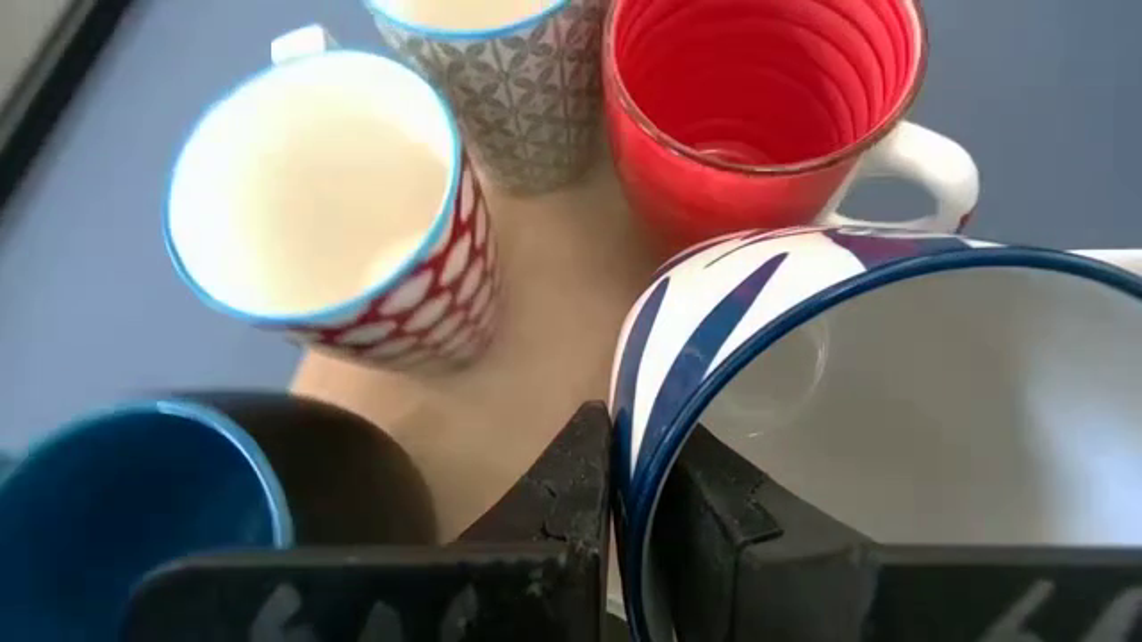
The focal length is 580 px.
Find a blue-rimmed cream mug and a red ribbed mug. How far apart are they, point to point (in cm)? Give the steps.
Blue-rimmed cream mug: at (327, 229), depth ≈ 17.4 cm
Red ribbed mug: at (762, 88), depth ≈ 20.5 cm
Difference across the image ≈ 15.2 cm
Depth difference = 20.5 − 17.4 = 3.1 cm
Total distance = √(difference across the image² + depth difference²) = √(15.2² + 3.1²) = 15.5 cm
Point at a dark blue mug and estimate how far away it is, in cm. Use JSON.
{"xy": [181, 475], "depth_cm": 16.8}
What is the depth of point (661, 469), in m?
0.08
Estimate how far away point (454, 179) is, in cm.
14.7
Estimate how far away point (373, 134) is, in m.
0.18
